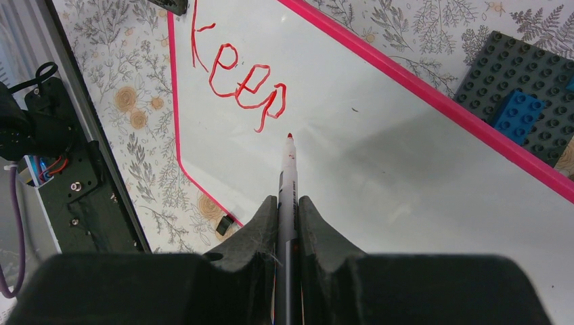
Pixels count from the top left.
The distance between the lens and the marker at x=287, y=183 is 0.15 metres.
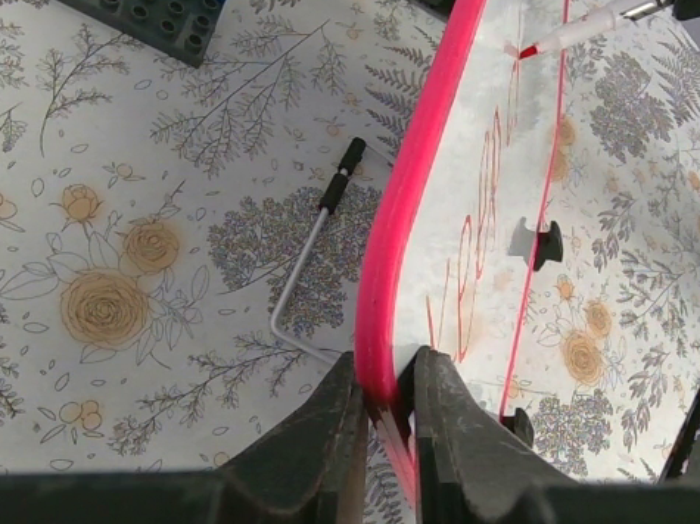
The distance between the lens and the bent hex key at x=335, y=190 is 0.40 metres.
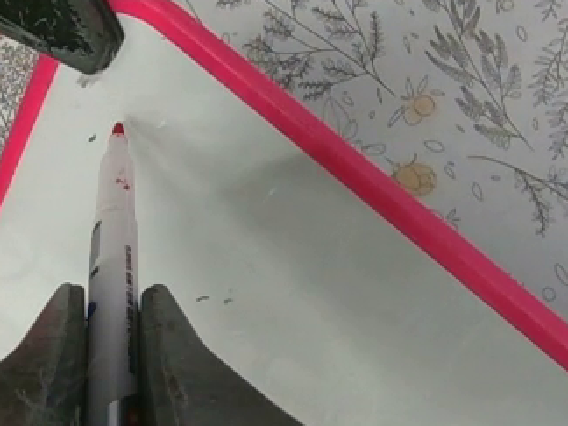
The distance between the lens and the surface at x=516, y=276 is 0.40 metres.
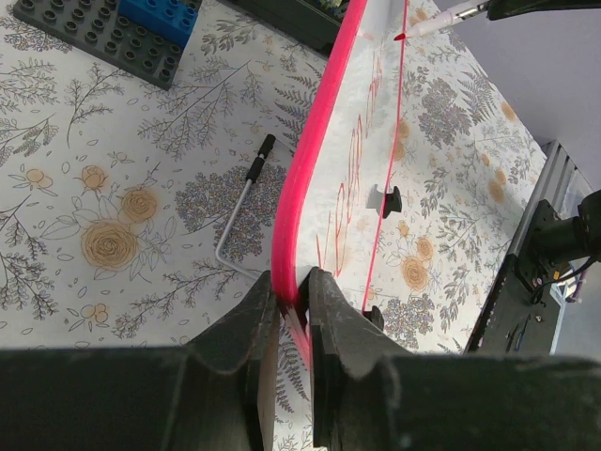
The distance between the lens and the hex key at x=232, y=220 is 0.37 metres.
